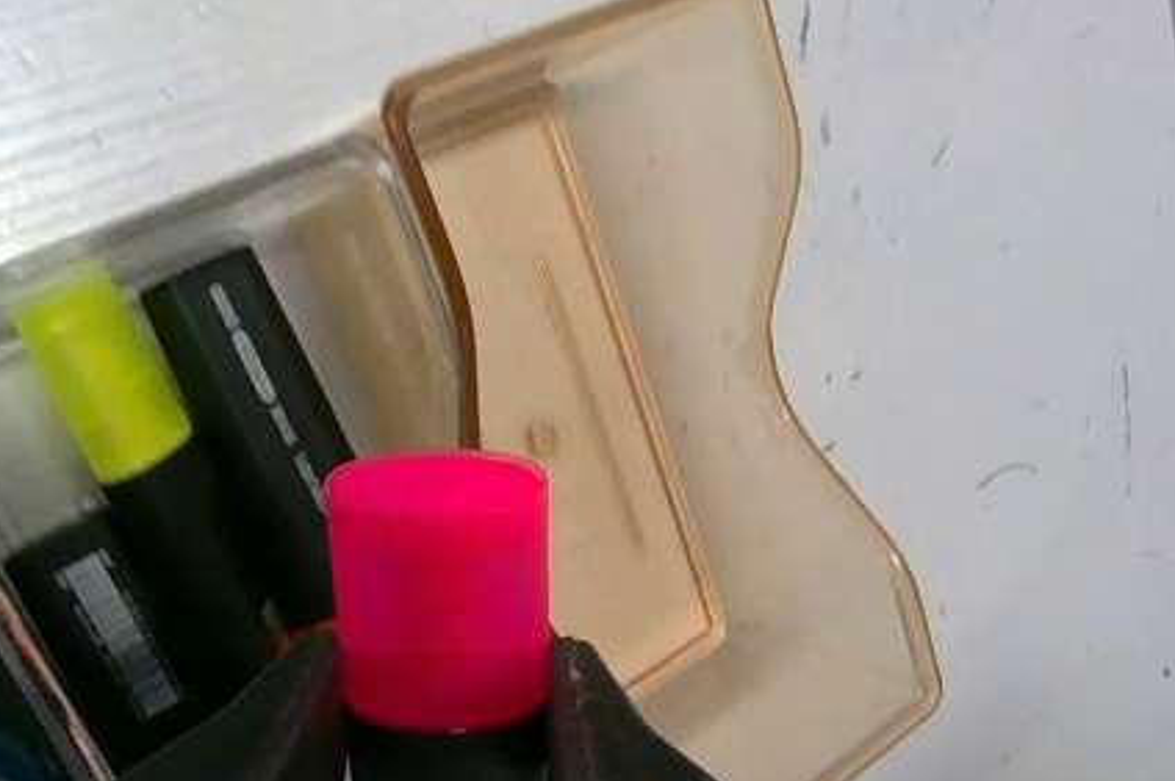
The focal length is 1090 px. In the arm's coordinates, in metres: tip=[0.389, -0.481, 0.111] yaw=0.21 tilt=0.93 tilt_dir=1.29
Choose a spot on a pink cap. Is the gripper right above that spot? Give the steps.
Pink cap: pixel (439, 533)
Spot straight below the gripper: (449, 659)
Error right in the picture ~ -0.014 m
Error up in the picture ~ 0.020 m
Picture right, in the arm's axes = (cos(yaw), sin(yaw)) = (cos(0.21), sin(0.21)) = (0.978, 0.208)
Picture up, in the arm's axes = (-sin(yaw), cos(yaw)) = (-0.208, 0.978)
Move = error right * picture right + error up * picture up = -0.014 * (0.978, 0.208) + 0.020 * (-0.208, 0.978) = (-0.018, 0.017) m
New position = tip + move = (0.389, -0.481) + (-0.018, 0.017) = (0.371, -0.464) m
Length of the move = sqrt((-0.018)**2 + 0.017**2) = 0.025 m
Lined up (within 0.02 m)? 0.025 >= 0.02, so no
